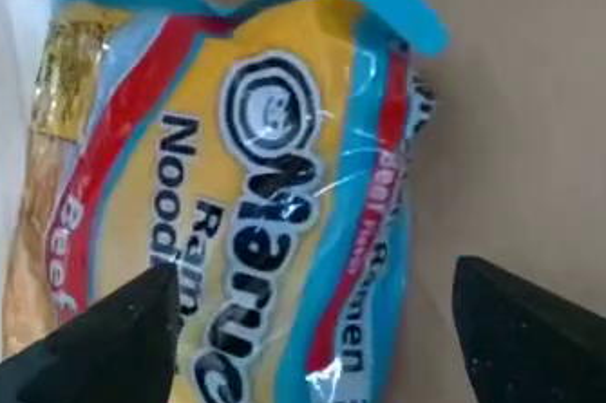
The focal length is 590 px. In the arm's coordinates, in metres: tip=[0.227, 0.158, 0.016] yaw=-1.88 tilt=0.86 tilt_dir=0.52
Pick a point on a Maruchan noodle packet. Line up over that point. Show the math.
Maruchan noodle packet: pixel (228, 120)
Going straight down, the gripper lands at: (320, 290)
Offset right in the picture ≈ -0.009 m
Offset up in the picture ≈ 0.031 m
Picture right, in the arm's axes = (cos(yaw), sin(yaw)) = (cos(-1.88), sin(-1.88)) = (-0.304, -0.953)
Picture up, in the arm's axes = (-sin(yaw), cos(yaw)) = (0.953, -0.304)
Move = offset right * picture right + offset up * picture up = -0.009 * (-0.304, -0.953) + 0.031 * (0.953, -0.304) = (0.032, -0.001) m
Goal = tip + move = (0.227, 0.158) + (0.032, -0.001) = (0.259, 0.157) m
Length of the move = sqrt(0.032^2 + (-0.001)^2) = 0.032 m
Lined up before moving (within 0.02 m)? 0.032 >= 0.02, so no
